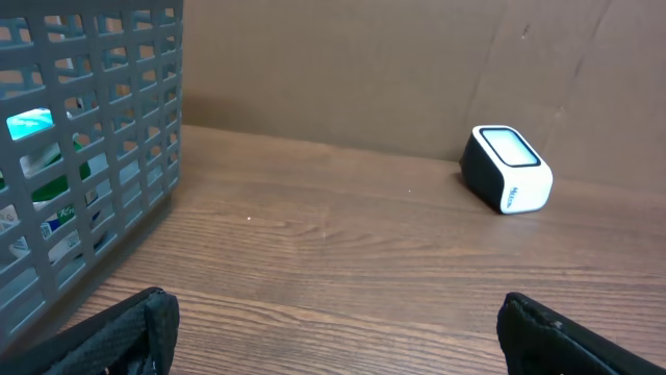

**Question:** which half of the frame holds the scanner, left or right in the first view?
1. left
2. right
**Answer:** 2

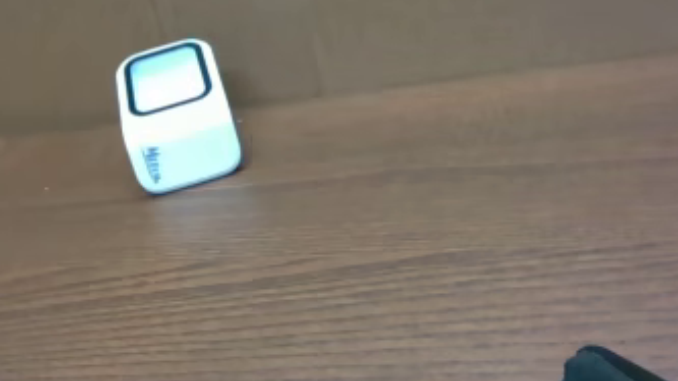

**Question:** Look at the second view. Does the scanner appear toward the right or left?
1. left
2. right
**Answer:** 1

